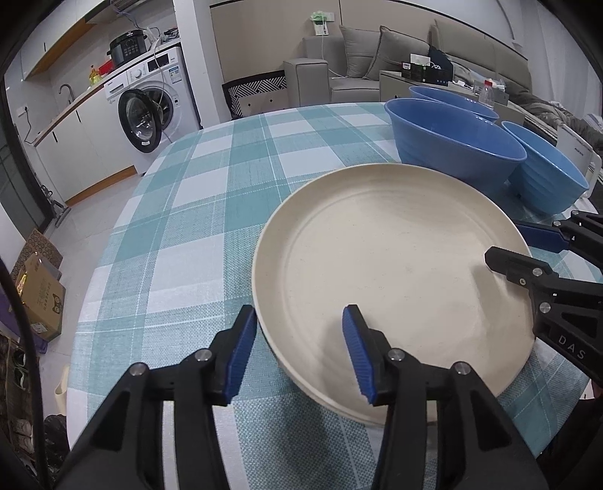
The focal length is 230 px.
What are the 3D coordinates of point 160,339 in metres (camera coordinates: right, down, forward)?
(-0.108, 0.069, 0.146)

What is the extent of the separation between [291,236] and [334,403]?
0.115 meters

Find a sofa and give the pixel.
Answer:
[377,57]

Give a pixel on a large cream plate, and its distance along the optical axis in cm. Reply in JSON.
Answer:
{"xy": [392, 271], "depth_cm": 15.0}

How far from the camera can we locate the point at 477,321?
112 mm

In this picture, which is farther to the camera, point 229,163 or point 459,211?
point 229,163

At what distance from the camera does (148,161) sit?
4.451 feet

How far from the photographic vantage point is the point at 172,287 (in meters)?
0.178

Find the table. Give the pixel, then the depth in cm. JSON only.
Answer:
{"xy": [211, 211], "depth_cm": 24.2}

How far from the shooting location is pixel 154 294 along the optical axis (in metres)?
0.174

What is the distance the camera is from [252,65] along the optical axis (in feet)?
4.698

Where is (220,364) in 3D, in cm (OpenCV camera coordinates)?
(-2.8, 4.0, 7.1)

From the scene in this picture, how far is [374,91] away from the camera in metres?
1.060

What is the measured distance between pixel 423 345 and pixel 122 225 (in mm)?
362

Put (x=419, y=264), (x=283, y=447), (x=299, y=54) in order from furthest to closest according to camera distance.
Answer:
(x=299, y=54), (x=419, y=264), (x=283, y=447)

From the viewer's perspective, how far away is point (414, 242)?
16.2 centimetres

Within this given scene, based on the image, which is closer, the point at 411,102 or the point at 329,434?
the point at 329,434

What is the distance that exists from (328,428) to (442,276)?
125mm

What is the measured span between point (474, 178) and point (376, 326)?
150 mm

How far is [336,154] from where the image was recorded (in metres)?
0.300

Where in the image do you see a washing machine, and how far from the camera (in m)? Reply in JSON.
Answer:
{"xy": [151, 109], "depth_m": 0.934}
